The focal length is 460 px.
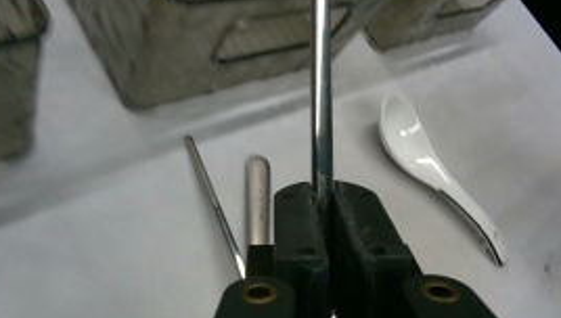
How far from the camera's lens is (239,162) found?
0.24m

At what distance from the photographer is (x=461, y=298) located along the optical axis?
6.8cm

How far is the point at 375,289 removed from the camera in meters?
0.07

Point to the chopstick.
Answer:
(319, 95)

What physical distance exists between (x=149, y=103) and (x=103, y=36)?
0.04 m

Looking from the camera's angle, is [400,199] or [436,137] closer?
[400,199]

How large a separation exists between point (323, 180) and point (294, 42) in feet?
0.50

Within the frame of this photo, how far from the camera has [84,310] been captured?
0.573 feet

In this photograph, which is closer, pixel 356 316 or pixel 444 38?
pixel 356 316

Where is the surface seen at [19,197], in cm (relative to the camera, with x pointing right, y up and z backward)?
(-10.6, -1.6, -18.4)

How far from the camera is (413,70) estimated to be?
0.35m

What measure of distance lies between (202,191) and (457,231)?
17.2 centimetres

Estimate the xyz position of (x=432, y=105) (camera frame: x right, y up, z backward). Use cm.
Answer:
(11.5, 4.0, -34.4)

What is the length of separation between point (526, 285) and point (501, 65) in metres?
0.21

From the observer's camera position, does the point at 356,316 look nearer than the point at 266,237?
Yes

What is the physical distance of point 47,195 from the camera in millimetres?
189

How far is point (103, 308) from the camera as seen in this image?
0.584 feet

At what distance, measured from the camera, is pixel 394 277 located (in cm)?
7.5
